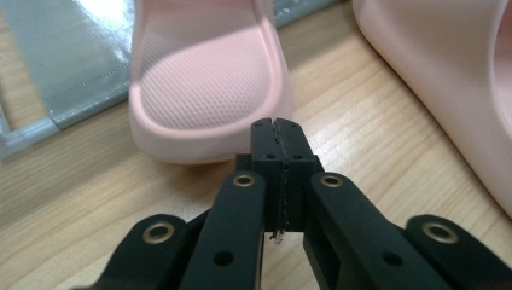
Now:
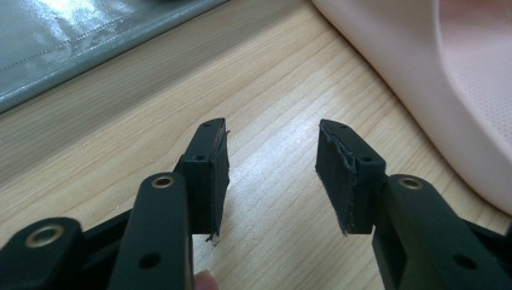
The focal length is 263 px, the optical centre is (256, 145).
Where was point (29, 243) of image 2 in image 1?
[146, 238]
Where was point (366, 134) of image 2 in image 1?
[410, 165]
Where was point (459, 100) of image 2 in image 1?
[511, 140]
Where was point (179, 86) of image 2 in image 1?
hidden
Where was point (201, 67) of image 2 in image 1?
hidden
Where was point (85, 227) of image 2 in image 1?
hidden
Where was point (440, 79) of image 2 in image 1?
[491, 117]
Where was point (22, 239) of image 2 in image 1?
[140, 233]
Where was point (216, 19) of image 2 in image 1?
hidden
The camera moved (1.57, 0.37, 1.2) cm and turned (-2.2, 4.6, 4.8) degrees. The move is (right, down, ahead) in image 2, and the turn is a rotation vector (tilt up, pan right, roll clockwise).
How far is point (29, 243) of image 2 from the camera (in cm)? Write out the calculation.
Match in image 1: (146, 238)
Lens distortion: small
With the camera's turn undone = (146, 238) rotated by (2.2, -4.6, -4.8) degrees = (130, 240)
Shift in x = 130 - 29 = 101 px
Pixels from centre = 130 - 256 = -126 px
Depth = (focal length * move right - pixels from centre * move ahead) / shift = (263 * 1.57 - (-126) * 1.2) / 101 = (412.91 - (-151.2)) / 101 = 564.11 / 101 = 5.6 cm
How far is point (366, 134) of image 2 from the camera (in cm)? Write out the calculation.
Match in image 1: (410, 165)
Lens distortion: small
With the camera's turn undone = (410, 165) rotated by (2.2, -4.6, -4.8) degrees = (383, 143)
Shift in x = 383 - 366 = 17 px
Pixels from centre = 383 - 256 = 127 px
Depth = (focal length * move right - pixels from centre * move ahead) / shift = (263 * 1.57 - 127 * 1.2) / 17 = (412.91 - 152.4) / 17 = 260.51 / 17 = 15.3 cm
